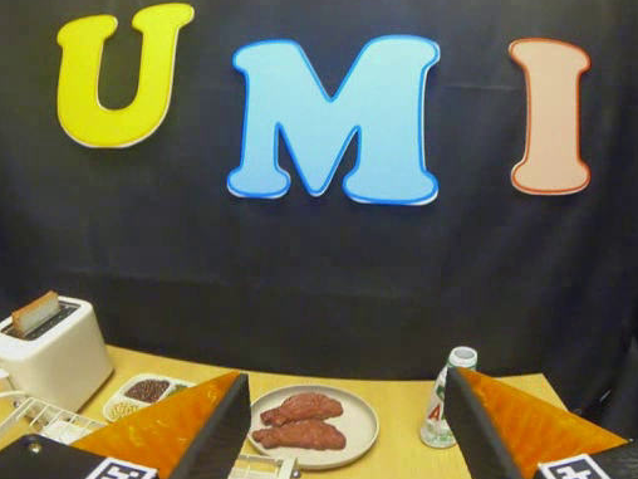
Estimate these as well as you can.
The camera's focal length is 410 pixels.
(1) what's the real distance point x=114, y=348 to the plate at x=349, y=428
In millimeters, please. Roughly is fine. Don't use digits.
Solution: five hundred ten millimetres
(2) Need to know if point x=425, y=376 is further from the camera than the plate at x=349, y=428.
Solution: yes
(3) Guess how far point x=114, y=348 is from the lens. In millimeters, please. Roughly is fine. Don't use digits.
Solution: seven hundred fifty-seven millimetres
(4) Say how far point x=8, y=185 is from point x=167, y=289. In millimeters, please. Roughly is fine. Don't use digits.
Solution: four hundred fifty-two millimetres
